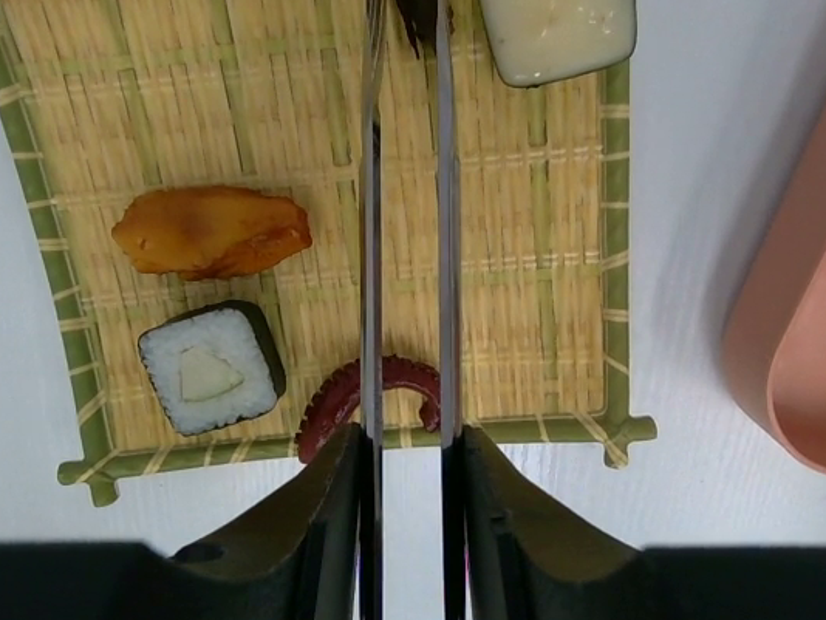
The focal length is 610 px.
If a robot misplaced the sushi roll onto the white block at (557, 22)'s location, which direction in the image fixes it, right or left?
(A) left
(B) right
(A) left

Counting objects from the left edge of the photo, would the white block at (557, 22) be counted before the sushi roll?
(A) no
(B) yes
(A) no

